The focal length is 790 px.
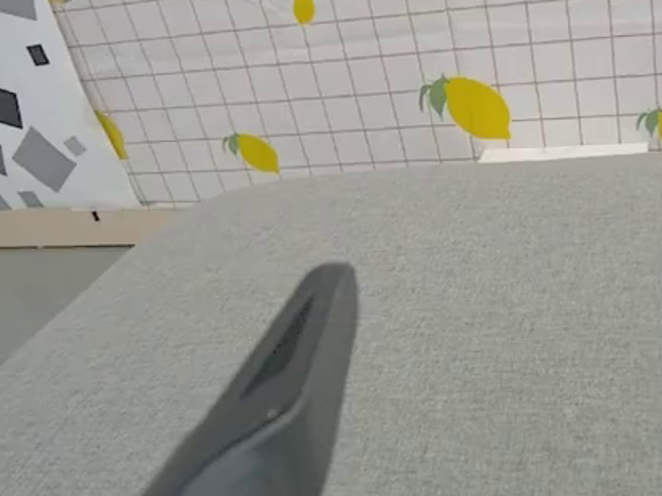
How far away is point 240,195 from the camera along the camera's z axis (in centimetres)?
57.9

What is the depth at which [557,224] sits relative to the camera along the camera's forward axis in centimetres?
39.6

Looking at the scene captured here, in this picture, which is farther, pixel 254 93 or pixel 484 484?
pixel 254 93

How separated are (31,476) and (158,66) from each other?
0.899 metres

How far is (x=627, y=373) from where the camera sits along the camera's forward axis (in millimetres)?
286

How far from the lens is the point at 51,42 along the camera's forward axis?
1.207m

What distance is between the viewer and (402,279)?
0.389 m

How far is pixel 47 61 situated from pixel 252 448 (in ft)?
4.114

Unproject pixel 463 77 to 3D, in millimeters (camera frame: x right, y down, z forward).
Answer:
(170, -224, 997)

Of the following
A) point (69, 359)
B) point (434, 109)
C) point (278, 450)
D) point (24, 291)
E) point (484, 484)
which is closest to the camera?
point (278, 450)

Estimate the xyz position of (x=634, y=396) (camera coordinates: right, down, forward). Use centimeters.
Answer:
(11.1, 5.5, 27.5)

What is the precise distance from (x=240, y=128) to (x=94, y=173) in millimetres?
294

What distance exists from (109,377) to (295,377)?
326mm

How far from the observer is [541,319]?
32.8cm

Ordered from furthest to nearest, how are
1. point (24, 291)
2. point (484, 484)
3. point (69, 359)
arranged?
point (24, 291) > point (69, 359) > point (484, 484)

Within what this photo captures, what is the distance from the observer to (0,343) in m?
1.237

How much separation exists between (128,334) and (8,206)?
113.0cm

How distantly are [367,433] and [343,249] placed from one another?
5.89 inches

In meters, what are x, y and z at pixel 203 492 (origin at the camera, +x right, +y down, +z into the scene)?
(-0.011, 0.022, 0.075)

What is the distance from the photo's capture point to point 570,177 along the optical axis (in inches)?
17.61

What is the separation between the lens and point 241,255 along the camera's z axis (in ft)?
1.544

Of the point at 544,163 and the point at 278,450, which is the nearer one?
the point at 278,450

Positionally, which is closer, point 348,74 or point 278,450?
point 278,450
